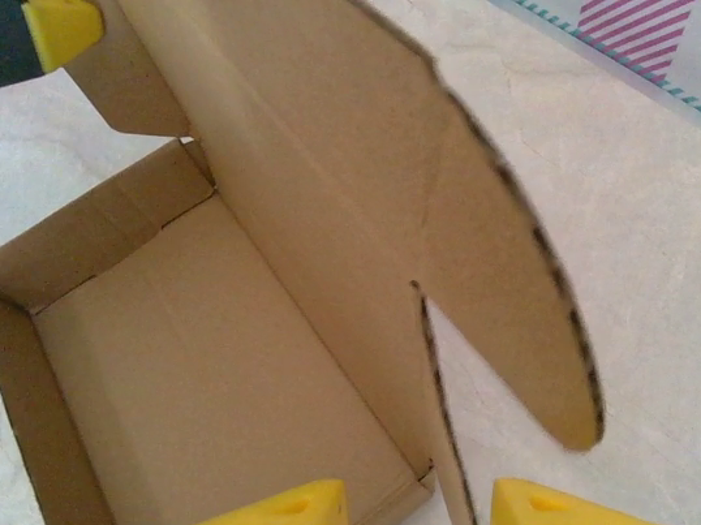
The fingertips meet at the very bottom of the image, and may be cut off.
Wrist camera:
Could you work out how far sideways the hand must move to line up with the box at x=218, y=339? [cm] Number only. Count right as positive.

-13.1

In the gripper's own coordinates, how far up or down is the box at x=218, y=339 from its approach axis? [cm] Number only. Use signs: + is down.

9.3

